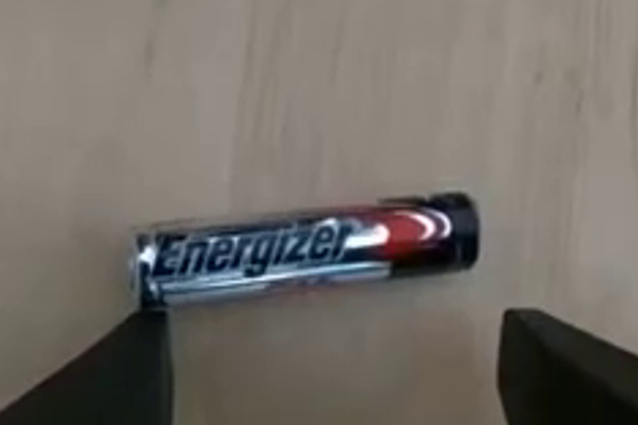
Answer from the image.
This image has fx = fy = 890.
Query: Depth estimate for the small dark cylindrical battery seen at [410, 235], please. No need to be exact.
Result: 4 in
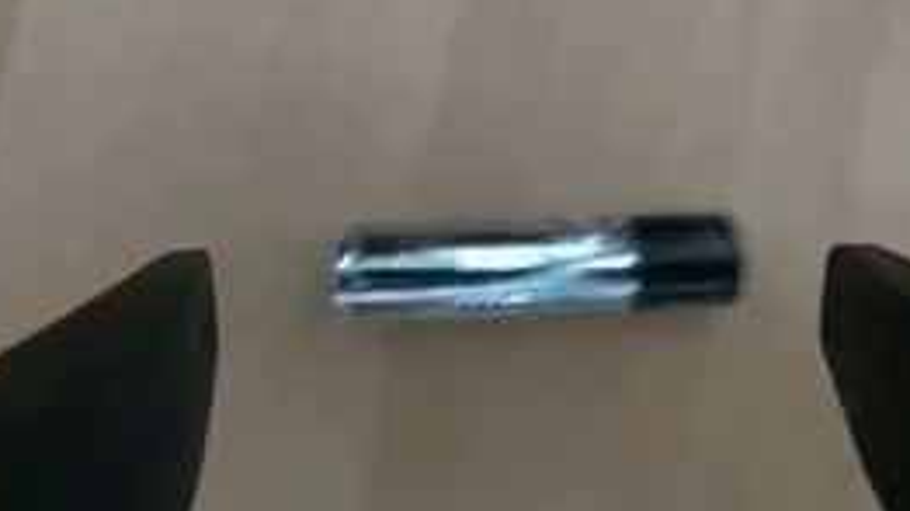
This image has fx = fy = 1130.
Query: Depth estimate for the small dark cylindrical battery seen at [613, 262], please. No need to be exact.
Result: 5 in
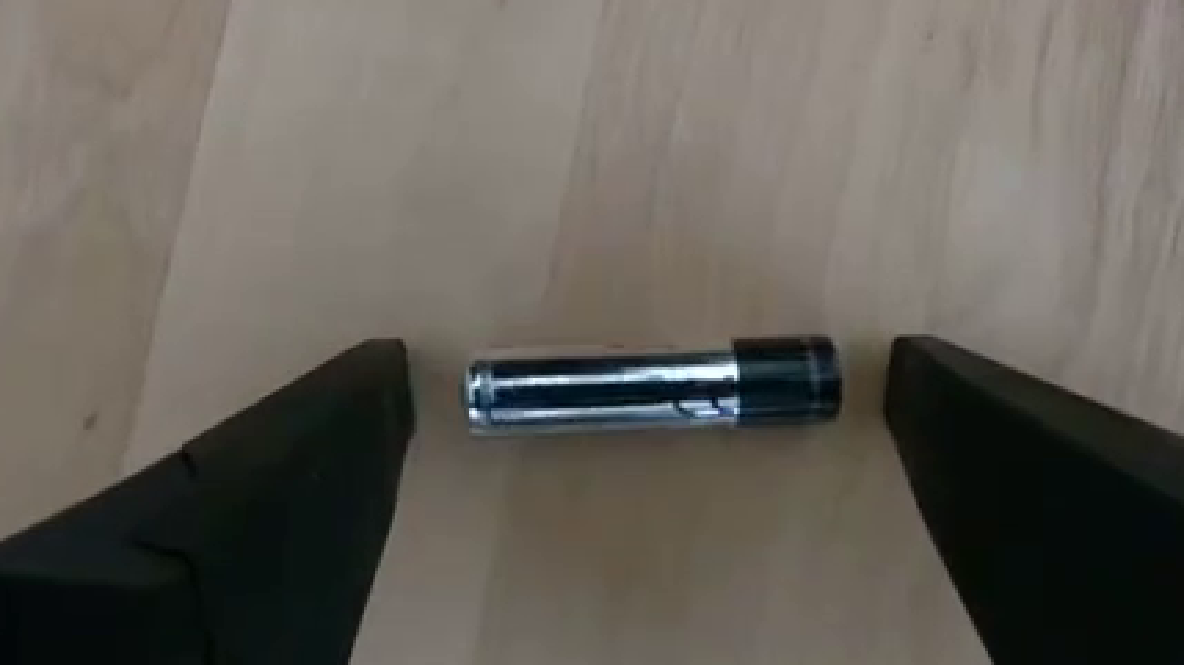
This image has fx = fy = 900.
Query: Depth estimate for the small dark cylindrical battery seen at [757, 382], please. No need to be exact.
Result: 4 in
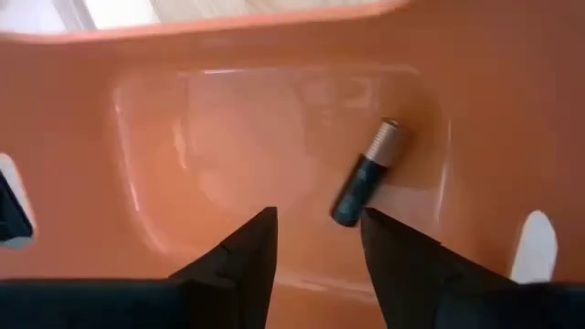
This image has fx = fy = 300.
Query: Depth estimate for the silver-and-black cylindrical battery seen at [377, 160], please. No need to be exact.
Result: 5 in
